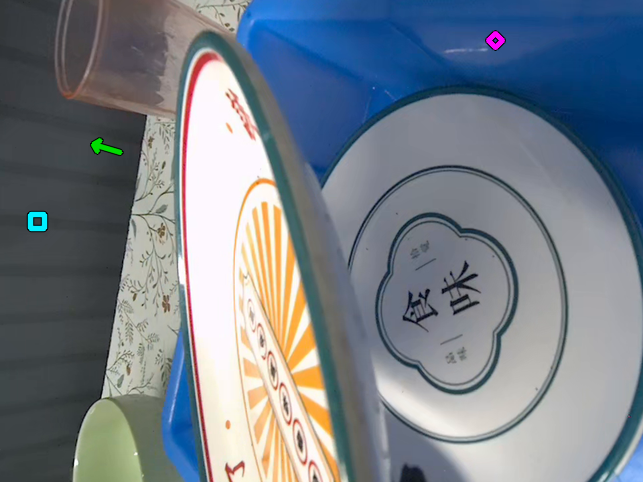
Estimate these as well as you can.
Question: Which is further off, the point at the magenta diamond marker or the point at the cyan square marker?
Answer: the point at the cyan square marker

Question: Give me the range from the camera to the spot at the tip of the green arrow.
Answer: 23.9 in

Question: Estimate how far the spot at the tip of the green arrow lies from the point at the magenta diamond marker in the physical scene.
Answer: 22.3 in

